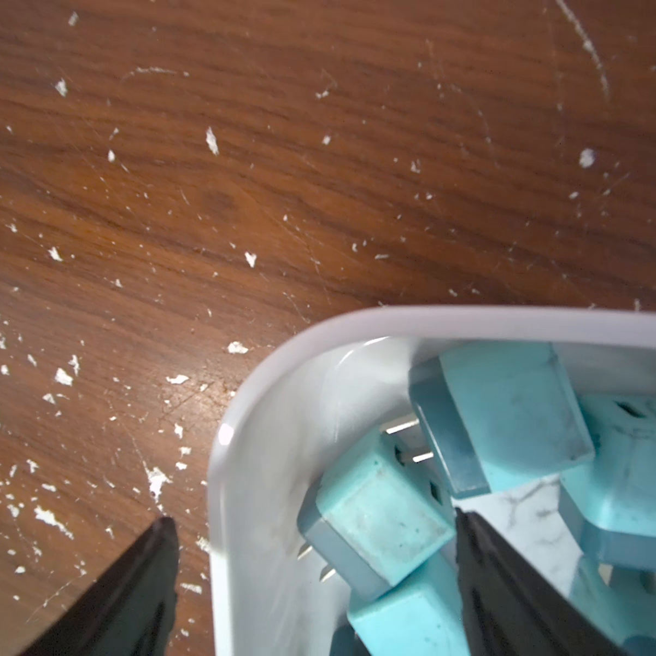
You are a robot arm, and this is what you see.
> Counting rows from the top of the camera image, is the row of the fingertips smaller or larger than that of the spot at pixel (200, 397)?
Larger.
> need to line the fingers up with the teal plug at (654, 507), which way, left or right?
Right.
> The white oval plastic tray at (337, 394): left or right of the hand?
Right.
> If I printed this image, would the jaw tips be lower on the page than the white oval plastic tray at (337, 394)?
Yes.
